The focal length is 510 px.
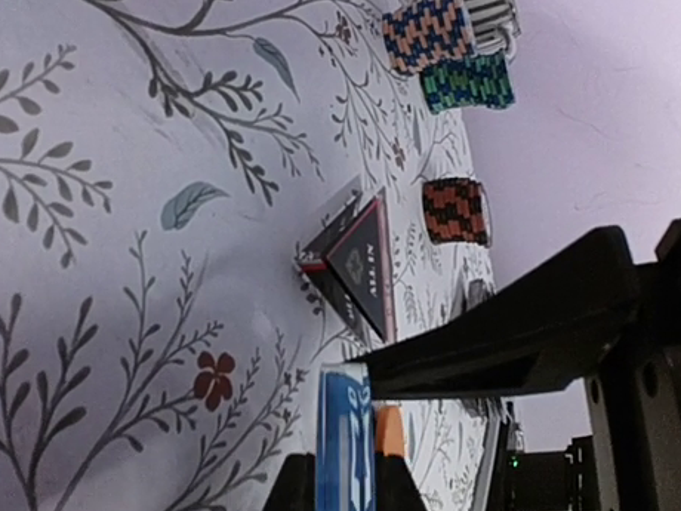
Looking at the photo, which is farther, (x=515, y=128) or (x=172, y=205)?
(x=515, y=128)

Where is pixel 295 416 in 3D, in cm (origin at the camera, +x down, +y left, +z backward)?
(4.5, 1.3, -13.6)

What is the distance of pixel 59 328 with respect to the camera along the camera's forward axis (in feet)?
0.238

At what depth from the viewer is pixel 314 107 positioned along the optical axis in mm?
170

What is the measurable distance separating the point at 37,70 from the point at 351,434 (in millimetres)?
83

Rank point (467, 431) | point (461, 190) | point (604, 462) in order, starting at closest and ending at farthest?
point (604, 462) → point (461, 190) → point (467, 431)

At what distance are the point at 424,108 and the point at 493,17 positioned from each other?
103mm

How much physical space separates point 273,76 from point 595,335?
0.380 feet

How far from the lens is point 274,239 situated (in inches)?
5.38

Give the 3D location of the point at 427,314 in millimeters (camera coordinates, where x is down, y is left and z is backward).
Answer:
(32, -47, -269)

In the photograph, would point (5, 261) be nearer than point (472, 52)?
Yes

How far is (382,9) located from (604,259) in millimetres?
226

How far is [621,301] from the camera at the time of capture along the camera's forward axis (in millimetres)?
94

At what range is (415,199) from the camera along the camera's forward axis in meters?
0.275

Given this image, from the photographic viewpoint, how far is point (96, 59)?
0.083m

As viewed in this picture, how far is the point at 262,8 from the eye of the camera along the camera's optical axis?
14.3 cm

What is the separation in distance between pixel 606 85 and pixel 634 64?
4.1 centimetres

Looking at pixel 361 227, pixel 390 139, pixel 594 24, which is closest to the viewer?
pixel 361 227

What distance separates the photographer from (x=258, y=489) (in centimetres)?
11.5

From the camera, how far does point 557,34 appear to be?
1.544 feet

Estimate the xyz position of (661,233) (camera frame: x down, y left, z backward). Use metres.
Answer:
(-0.020, -0.367, -0.499)

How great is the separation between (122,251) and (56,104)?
0.029 meters

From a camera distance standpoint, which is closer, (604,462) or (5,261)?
(5,261)
